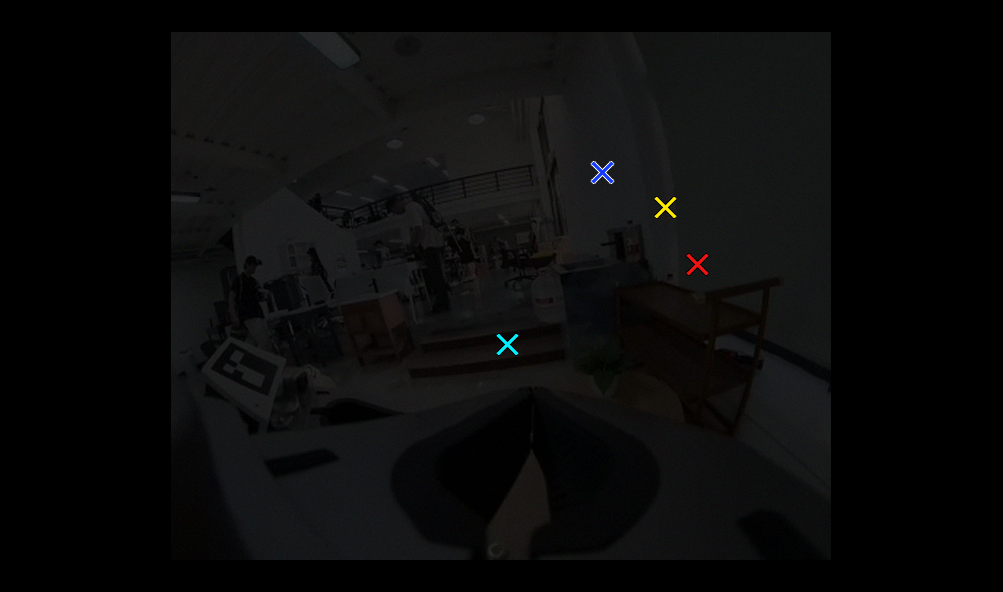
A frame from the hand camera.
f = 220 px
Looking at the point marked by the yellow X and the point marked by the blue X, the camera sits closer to the point marked by the yellow X.
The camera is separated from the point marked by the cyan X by 213.6 cm.
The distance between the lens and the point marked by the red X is 87.7 cm.
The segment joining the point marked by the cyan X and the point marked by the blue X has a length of 177.0 cm.
